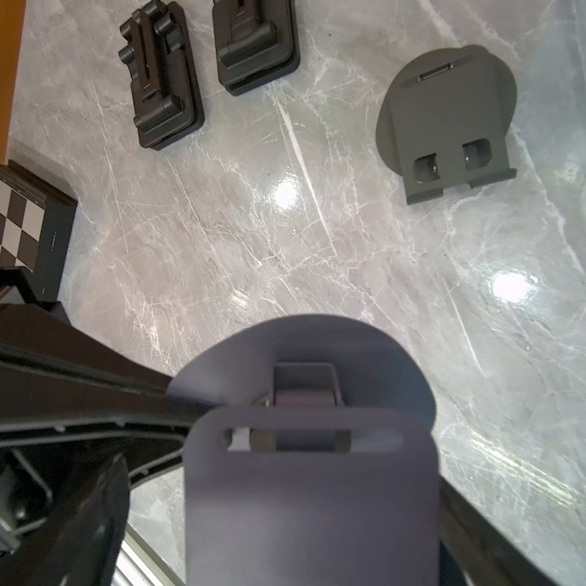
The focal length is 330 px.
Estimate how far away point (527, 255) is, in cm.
21.6
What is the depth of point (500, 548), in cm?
6.2
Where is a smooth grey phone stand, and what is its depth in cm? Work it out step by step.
Pixel: (447, 111)
Endpoints: (429, 52), (463, 183)
Size in the image = √((463 − 429)² + (183 − 52)²) = 135 px
Actual size ≈ 8.9 cm
Distance = focal length × actual size ÷ size in the image = 330 × 8.9 ÷ 135 = 21.8 cm
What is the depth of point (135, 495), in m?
0.399
